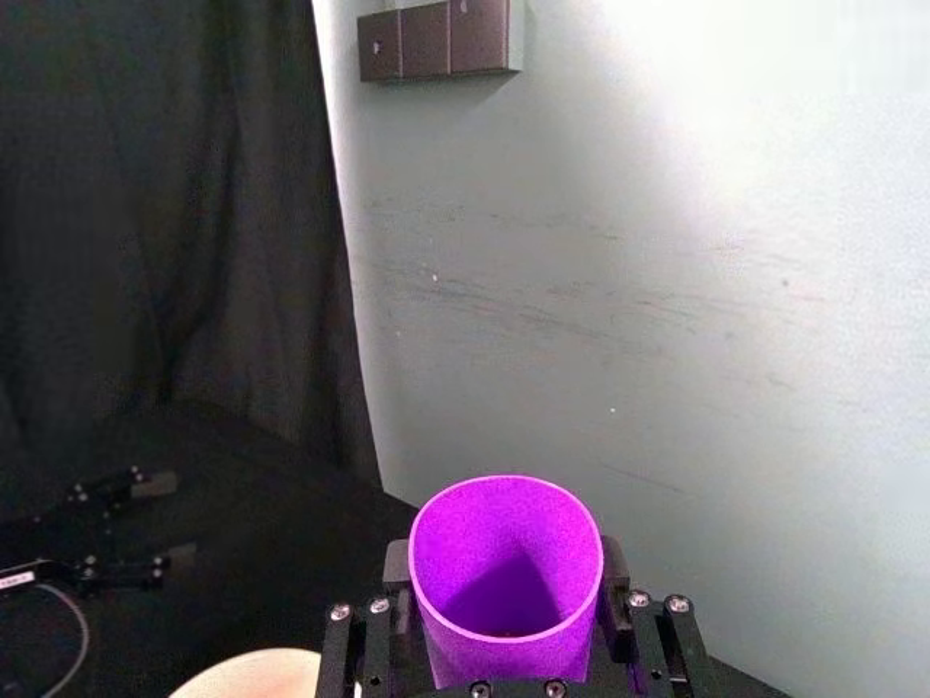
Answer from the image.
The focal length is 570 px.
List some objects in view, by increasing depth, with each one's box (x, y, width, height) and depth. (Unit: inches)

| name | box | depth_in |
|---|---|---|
| brown wall switch | [449, 0, 76, 74] | 28.1 |
| brown wall switch | [401, 1, 49, 78] | 30.1 |
| brown wall switch | [357, 10, 46, 71] | 32.1 |
| black curtain | [0, 0, 378, 513] | 32.9 |

